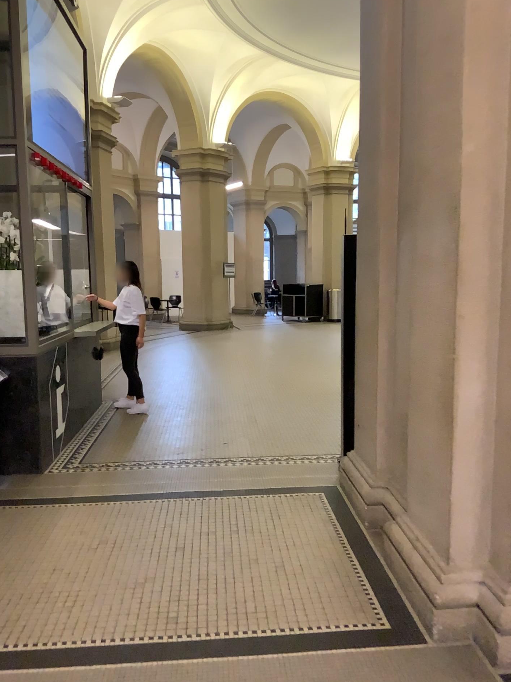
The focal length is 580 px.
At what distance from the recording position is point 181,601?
2685 millimetres

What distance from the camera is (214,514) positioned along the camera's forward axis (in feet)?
12.1

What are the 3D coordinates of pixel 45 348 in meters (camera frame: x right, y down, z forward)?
(-1.64, 0.06, 4.52)

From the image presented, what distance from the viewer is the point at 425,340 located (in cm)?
261

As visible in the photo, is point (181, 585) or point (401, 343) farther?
point (401, 343)

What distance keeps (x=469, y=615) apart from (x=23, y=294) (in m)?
3.65

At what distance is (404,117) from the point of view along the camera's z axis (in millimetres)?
3192

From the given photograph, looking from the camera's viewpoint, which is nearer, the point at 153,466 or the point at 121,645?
the point at 121,645

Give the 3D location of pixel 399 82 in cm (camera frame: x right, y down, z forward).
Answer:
(79, -143, 321)

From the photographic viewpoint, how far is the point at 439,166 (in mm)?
2428

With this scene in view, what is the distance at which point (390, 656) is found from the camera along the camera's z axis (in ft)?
7.57

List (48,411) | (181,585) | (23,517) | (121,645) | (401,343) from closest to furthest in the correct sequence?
1. (121,645)
2. (181,585)
3. (401,343)
4. (23,517)
5. (48,411)

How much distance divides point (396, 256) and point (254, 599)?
1988 mm

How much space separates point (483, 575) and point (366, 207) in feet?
7.24

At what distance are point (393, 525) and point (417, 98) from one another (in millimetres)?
2189

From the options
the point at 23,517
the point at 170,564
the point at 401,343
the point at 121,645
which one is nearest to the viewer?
the point at 121,645

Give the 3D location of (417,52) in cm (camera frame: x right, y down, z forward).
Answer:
(83, -147, 296)

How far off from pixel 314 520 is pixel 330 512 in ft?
0.58

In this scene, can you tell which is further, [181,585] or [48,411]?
[48,411]

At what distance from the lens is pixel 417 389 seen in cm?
270

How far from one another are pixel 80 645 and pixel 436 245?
2236mm

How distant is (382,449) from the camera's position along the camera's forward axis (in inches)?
141

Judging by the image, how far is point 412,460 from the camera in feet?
9.19
